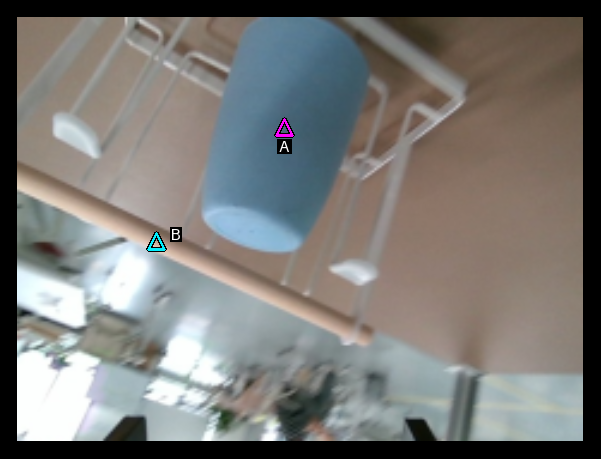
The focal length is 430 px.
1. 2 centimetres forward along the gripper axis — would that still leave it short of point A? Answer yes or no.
Yes
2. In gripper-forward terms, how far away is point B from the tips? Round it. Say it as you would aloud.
Eight centimetres
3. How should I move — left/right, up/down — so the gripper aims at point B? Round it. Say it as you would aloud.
Seven centimetres to the left and seven centimetres up
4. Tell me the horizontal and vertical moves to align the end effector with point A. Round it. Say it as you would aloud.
Zero centimetres to the right and twelve centimetres up
